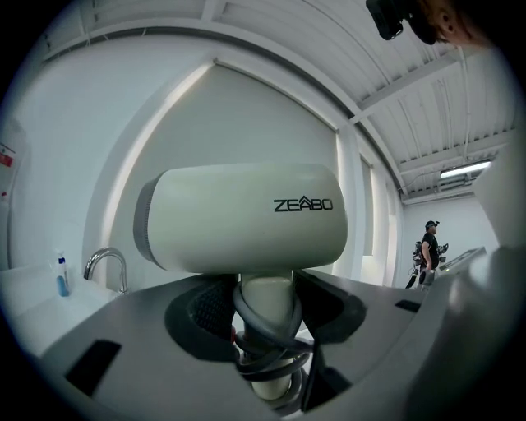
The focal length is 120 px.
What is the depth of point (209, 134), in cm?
60.4
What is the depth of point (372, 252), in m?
1.54
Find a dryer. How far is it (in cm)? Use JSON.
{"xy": [246, 218], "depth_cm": 6.0}
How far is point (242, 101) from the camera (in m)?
0.73
